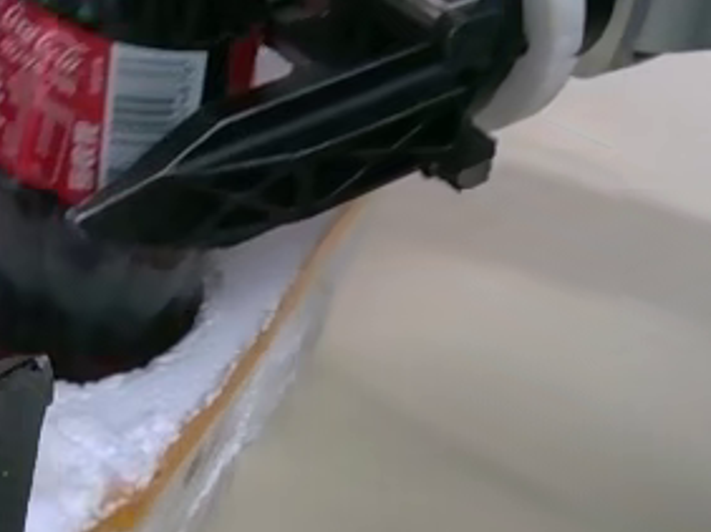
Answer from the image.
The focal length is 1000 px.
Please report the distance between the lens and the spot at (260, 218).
Approximately 18.7 centimetres.
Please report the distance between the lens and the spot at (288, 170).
Approximately 18.1 centimetres.
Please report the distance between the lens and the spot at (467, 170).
Approximately 20.9 centimetres.
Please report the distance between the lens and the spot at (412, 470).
Approximately 30.8 centimetres.
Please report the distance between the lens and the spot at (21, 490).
Approximately 9.3 centimetres.
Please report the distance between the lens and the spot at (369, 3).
Approximately 20.6 centimetres.
